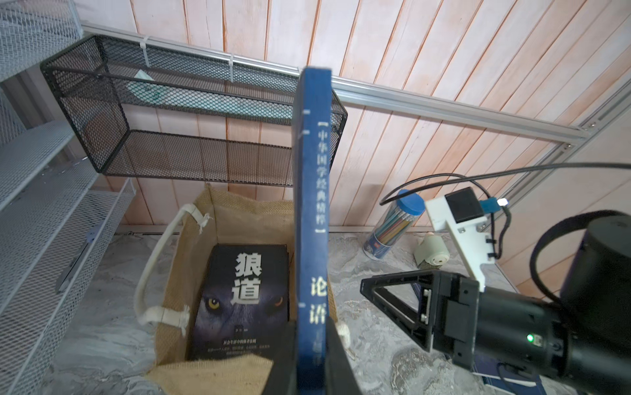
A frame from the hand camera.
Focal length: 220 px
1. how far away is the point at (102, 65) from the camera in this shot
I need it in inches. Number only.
11.8
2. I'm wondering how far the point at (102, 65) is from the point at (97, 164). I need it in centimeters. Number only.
12.7
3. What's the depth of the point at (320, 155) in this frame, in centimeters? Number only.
6.5
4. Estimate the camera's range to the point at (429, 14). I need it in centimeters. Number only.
38.3
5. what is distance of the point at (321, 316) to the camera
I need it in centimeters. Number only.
6.8
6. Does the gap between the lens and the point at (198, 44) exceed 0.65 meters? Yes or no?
no
